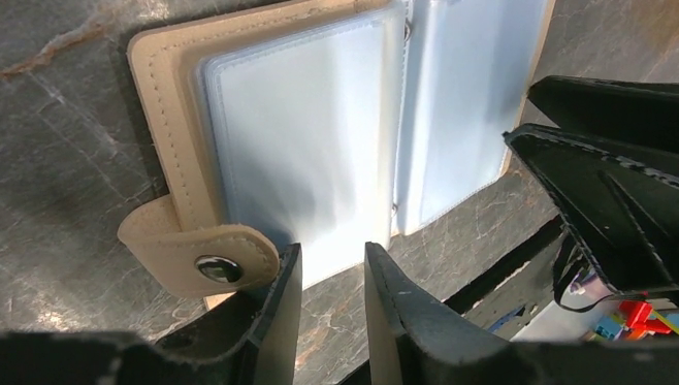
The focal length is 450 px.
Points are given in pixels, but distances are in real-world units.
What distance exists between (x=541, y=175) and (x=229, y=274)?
0.443 ft

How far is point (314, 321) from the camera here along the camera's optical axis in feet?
0.636

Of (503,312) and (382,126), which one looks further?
(503,312)

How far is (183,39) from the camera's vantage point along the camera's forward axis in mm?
98

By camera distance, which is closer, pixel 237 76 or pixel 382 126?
pixel 237 76

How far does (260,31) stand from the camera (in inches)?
4.31

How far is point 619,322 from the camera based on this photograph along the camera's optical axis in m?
0.770

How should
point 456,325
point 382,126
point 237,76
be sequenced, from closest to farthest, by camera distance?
point 456,325, point 237,76, point 382,126

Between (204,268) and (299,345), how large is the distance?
0.104 meters

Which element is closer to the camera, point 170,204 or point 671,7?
point 170,204

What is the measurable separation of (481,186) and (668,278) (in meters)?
0.081

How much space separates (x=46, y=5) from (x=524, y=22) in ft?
0.514

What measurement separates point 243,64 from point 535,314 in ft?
1.319

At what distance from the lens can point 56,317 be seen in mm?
115

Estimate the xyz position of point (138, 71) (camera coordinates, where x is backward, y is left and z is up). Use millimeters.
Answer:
(-96, 43, 26)

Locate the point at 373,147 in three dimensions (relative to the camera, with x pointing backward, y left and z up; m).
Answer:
(-0.150, -0.011, 0.015)

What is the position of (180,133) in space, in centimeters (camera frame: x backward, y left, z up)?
(-10.9, 3.9, 1.4)

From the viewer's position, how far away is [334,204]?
0.153 metres

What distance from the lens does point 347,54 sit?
124mm

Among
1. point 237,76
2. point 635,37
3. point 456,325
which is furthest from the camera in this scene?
point 635,37

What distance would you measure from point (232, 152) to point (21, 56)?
0.160ft

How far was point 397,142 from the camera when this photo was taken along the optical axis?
162mm

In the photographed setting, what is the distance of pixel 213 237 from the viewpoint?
0.328 ft
